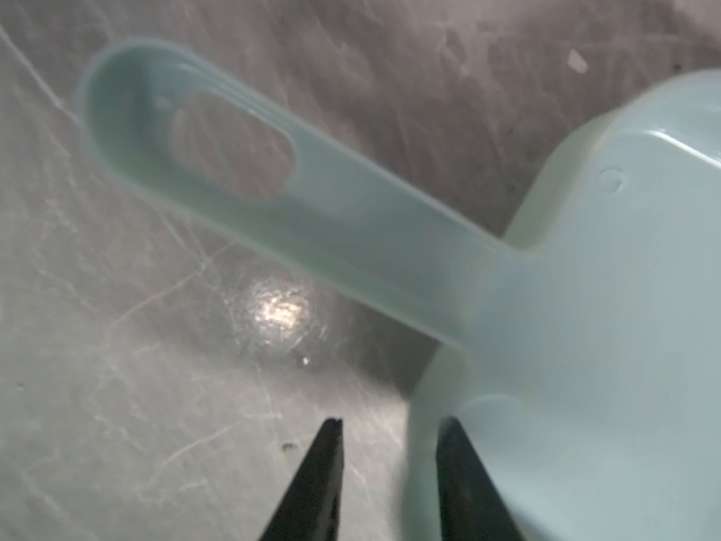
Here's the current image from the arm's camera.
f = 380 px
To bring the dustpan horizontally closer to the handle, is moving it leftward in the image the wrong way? No.
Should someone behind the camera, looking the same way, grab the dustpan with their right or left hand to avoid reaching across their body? Right.
